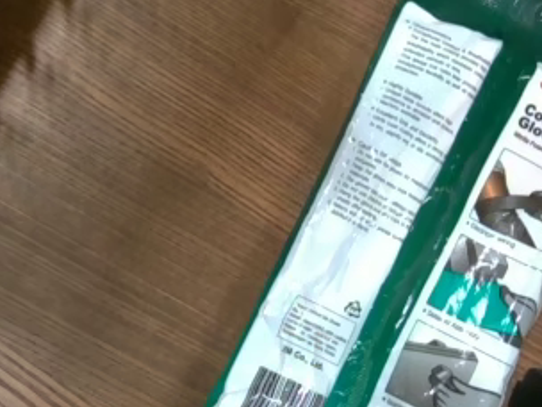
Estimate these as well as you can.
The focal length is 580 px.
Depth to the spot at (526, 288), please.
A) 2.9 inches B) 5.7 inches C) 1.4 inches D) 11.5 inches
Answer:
D
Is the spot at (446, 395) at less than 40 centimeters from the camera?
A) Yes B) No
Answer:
A
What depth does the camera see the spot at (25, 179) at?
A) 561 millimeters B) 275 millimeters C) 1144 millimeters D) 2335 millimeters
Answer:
B
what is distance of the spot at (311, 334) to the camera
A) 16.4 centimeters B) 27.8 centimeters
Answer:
B
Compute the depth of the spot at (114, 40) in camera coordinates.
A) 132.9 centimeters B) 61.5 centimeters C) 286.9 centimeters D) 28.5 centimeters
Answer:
D
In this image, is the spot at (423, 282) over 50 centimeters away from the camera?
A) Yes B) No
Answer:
B
